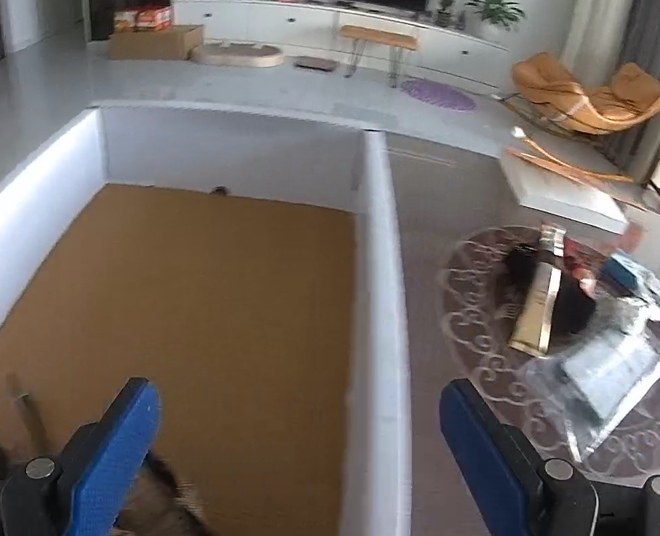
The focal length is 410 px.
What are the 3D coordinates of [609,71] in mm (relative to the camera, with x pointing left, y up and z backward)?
(-1950, 1336, -2122)

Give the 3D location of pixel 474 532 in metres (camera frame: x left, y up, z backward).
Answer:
(-0.095, -0.165, -0.210)

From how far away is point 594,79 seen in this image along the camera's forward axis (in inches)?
86.14

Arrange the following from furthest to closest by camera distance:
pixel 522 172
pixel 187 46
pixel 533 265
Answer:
1. pixel 187 46
2. pixel 522 172
3. pixel 533 265

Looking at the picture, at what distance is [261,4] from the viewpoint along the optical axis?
2407 mm

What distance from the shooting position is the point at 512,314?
0.357 m

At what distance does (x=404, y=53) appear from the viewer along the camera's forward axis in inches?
100.74

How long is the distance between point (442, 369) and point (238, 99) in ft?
6.698

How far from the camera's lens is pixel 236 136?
37.8 cm

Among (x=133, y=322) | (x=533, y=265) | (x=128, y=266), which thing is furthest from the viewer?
(x=533, y=265)

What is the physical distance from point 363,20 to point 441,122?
101.6 cm

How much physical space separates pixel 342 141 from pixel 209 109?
13.1 cm

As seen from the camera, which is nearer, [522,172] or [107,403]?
[107,403]

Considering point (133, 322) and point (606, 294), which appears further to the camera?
point (606, 294)

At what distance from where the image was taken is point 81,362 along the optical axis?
0.244 m

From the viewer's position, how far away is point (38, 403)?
8.38 inches

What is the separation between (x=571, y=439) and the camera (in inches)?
10.42

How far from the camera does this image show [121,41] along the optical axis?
2.331m

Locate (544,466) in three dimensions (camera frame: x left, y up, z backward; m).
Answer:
(-0.048, -0.042, -0.074)

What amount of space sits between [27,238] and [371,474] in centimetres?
29.5

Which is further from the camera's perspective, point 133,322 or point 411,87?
point 411,87

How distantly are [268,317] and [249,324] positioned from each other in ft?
0.053

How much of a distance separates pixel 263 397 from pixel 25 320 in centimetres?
19.6
